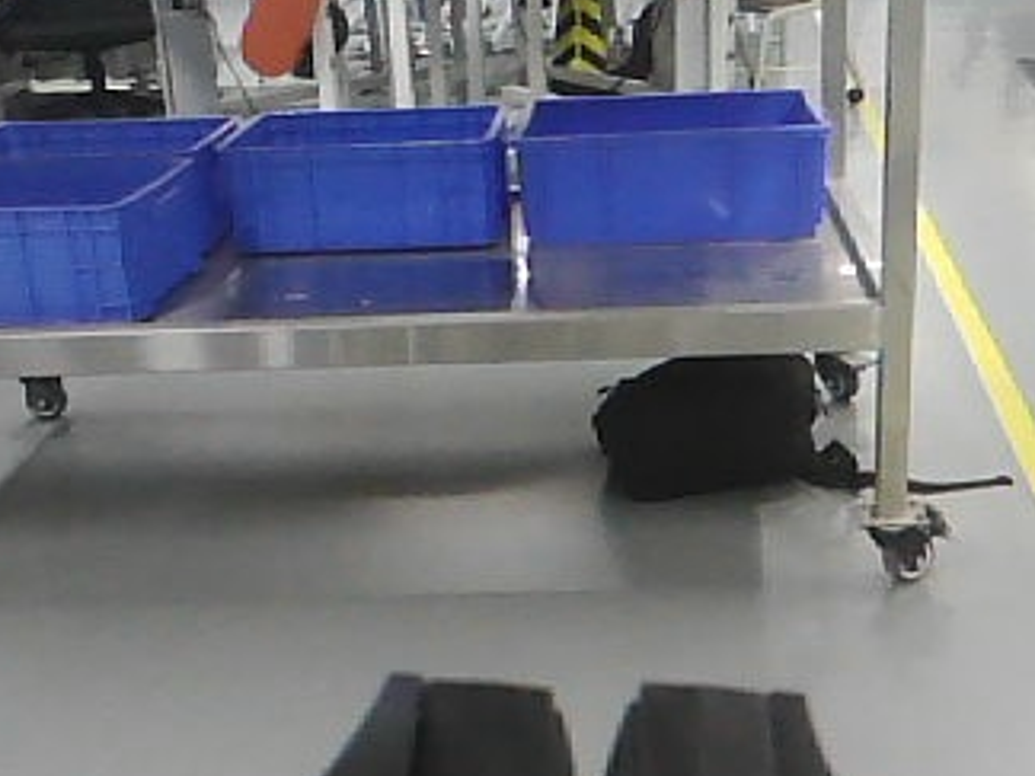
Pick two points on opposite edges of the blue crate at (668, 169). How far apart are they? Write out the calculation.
True size ≈ 39.2 cm
Edges: (523, 174), (826, 164)
Size in the image = √((826 - 523)² + (174 - 164)²) = 303 px
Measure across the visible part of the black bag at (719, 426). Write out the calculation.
True size ≈ 32.6 cm
Edges: (595, 433), (812, 422)
Size in the image = √((812 - 595)² + (433 - 422)²) = 217 px
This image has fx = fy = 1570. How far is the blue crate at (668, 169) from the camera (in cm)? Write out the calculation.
Distance from the camera = focal length × true size / size in the image = 1570 × 39.2 / 303 = 203.1 cm
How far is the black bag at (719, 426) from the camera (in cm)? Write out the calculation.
Distance from the camera = focal length × true size / size in the image = 1570 × 32.6 / 217 = 235.9 cm
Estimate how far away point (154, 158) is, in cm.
230.8
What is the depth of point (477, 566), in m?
2.209
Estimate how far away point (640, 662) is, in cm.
200.1
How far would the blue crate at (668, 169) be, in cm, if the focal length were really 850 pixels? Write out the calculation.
Distance from the camera = focal length × true size / size in the image = 850 × 39.2 / 303 = 110.0 cm
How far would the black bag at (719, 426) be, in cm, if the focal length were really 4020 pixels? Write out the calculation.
Distance from the camera = focal length × true size / size in the image = 4020 × 32.6 / 217 = 603.9 cm
